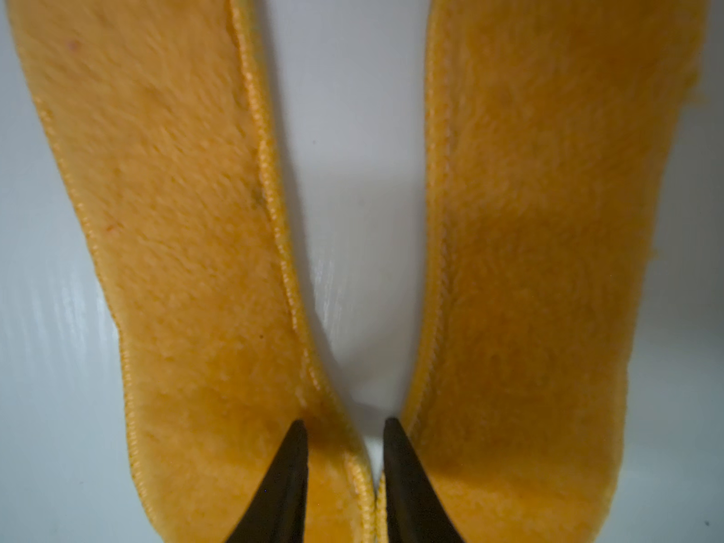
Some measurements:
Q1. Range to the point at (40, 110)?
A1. 0.070 m

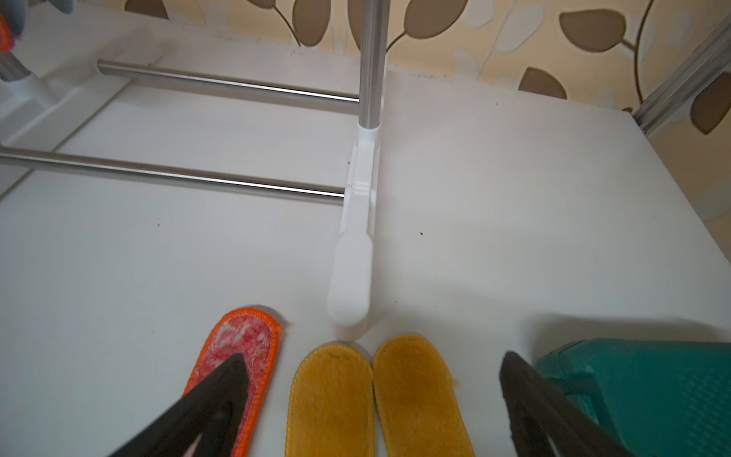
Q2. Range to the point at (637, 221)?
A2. 0.320 m

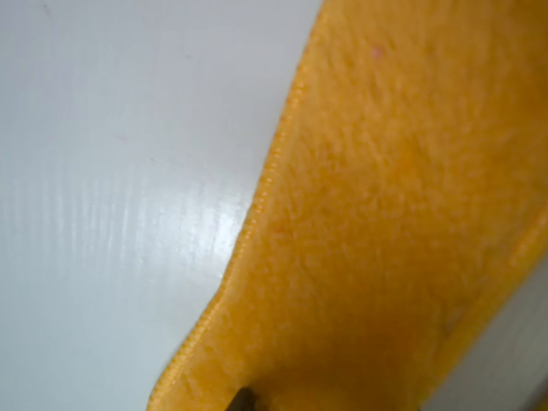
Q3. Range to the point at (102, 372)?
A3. 0.122 m

